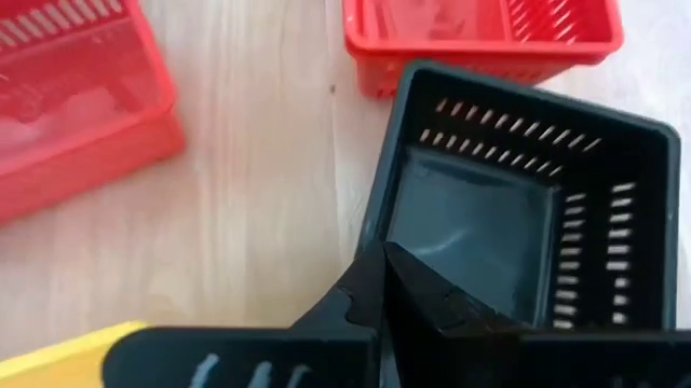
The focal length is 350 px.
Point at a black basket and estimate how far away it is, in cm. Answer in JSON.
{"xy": [524, 195], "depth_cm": 17.8}
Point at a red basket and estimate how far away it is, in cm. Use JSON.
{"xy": [524, 23], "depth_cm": 19.2}
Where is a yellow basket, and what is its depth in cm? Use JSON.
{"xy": [63, 365], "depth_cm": 10.8}
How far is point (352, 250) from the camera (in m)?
0.171
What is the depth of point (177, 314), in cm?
15.9
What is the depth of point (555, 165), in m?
0.168
